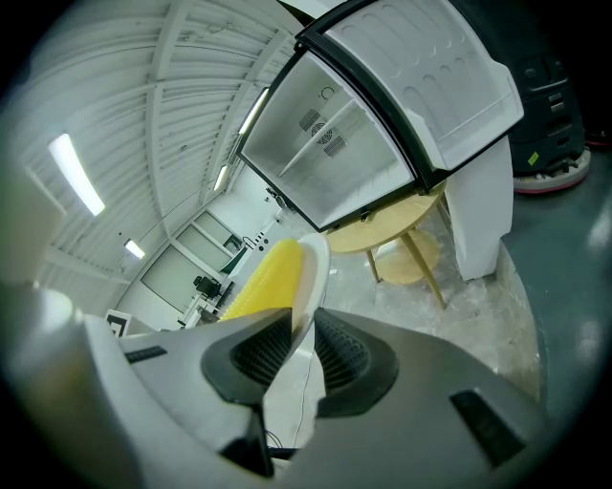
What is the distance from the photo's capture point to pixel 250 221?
5273 millimetres

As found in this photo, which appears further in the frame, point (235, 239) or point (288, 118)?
point (235, 239)

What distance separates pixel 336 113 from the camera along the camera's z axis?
41.4cm

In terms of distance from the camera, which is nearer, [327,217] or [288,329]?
[288,329]

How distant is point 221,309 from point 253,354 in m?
4.945

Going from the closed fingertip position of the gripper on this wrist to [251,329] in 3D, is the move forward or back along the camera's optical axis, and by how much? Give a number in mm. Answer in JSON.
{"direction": "back", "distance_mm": 36}

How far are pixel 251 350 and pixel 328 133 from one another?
2.097 ft

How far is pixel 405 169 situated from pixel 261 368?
0.473 meters

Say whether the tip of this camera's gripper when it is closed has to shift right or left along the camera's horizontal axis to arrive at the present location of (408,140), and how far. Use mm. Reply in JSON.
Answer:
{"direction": "right", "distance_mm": 228}

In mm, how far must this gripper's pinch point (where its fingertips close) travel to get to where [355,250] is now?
344

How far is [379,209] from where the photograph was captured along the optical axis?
0.441m

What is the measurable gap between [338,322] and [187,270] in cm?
561.1

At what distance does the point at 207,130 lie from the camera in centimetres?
223.5

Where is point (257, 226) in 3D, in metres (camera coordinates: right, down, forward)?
(-1.826, -0.590, 5.320)

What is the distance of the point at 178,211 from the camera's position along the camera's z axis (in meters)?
3.511

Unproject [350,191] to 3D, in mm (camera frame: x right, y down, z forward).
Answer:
(189, -215, 575)

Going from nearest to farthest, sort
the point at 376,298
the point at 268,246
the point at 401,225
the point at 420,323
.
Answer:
the point at 401,225 < the point at 420,323 < the point at 376,298 < the point at 268,246

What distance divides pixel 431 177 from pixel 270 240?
284.8 centimetres

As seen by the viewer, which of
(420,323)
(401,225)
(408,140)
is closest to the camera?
(408,140)

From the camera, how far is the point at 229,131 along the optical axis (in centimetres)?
264.7

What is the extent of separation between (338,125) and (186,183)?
4.358 metres

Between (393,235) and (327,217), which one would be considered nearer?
(393,235)

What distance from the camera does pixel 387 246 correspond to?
84.6cm

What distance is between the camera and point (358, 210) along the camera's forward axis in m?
0.466

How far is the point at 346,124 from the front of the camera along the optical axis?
1.425 ft

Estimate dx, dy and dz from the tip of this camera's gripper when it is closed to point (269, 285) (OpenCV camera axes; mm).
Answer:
(-26, -14, 19)

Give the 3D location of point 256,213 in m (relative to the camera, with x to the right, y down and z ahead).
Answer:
(-1.877, -1.110, 5.321)
